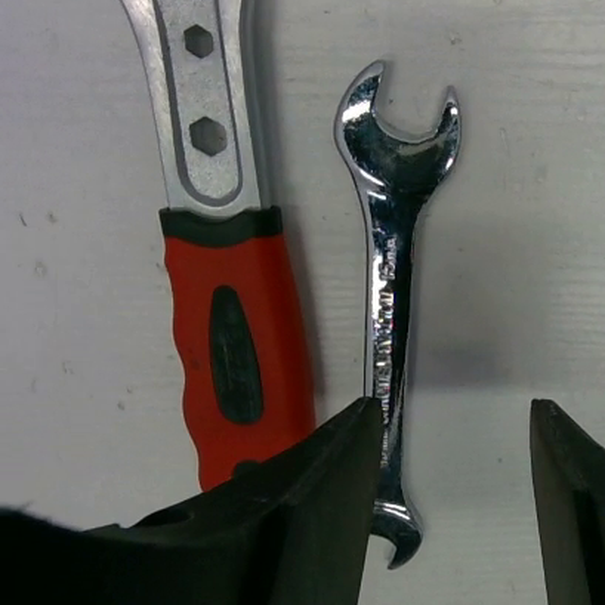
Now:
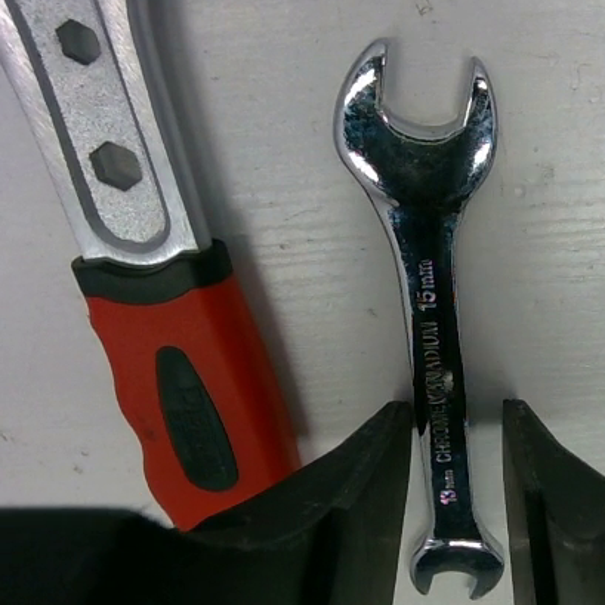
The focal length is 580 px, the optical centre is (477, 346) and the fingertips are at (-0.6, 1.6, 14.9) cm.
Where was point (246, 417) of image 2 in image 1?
[277, 356]
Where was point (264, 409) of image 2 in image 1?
[292, 352]
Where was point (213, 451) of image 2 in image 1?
[245, 385]
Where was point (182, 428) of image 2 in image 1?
[223, 361]
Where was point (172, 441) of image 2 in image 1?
[212, 373]
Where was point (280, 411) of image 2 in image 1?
[304, 358]
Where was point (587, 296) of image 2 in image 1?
[569, 280]
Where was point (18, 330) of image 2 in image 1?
[100, 271]
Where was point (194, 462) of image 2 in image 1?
[228, 394]
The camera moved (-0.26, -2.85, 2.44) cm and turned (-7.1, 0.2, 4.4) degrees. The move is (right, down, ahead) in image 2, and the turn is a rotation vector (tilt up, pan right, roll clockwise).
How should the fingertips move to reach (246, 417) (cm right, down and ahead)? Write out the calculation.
Match in image 1: (277, 356)
Lens distortion: small
Corrected for the turn = (277, 356) rotated by (7.1, -0.2, -4.4) degrees = (273, 299)
Shift in y = 299 - 417 = -118 px
Pixels from centre = 299 - 346 = -47 px
Depth = (focal length × move down - pixels from centre × move ahead) / shift = (580 × (-2.85) - (-47) × 2.44) / (-118) = (-1653 - (-114.68)) / (-118) = -1538.32 / (-118) = 13.0 cm
Right of the camera = (x - centre x) × depth / focal length = (246 - 477) × 13.0 / 580 = -5.2 cm
Down from the camera = (y - centre y) × depth / focal length = (417 - 346) × 13.0 / 580 = 1.6 cm
Offset = (right, down, depth) - fingertips = (-5.2, 1.6, 13.0) - (-0.6, 1.6, 14.9) = (-4.6, 0.0, -1.9) cm
Between the fingers? maybe
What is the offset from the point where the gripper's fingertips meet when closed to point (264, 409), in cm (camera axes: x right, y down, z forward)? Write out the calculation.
Match in image 1: (292, 352)
Lens distortion: small
Corrected for the turn = (292, 352) rotated by (7.1, -0.2, -4.4) degrees = (287, 294)
Shift in y = 294 - 409 = -115 px
Pixels from centre = 294 - 346 = -52 px
Depth = (focal length × move down - pixels from centre × move ahead) / shift = (580 × (-2.85) - (-52) × 2.44) / (-115) = (-1653 - (-126.88)) / (-115) = -1526.12 / (-115) = 13.3 cm
Right of the camera = (x - centre x) × depth / focal length = (264 - 477) × 13.3 / 580 = -4.9 cm
Down from the camera = (y - centre y) × depth / focal length = (409 - 346) × 13.3 / 580 = 1.4 cm
Offset = (right, down, depth) - fingertips = (-4.9, 1.4, 13.3) - (-0.6, 1.6, 14.9) = (-4.3, -0.2, -1.6) cm
Between the fingers? maybe
